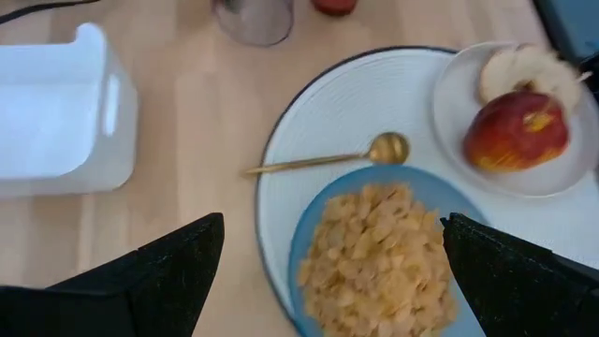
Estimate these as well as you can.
**Question:** distance from camera to pixel (x=420, y=183) (centimeters)?
**Answer:** about 26.4 cm

**Question:** How far does pixel (x=207, y=265) lie from the point of view of this shot (centimeters)?
**Answer:** about 9.3 cm

**Question:** depth from camera for pixel (x=87, y=67)
Use centimeters.
**Answer:** about 30.7 cm

**Question:** camera to pixel (x=573, y=67) distance pls
Use centimeters.
**Answer:** about 36.7 cm

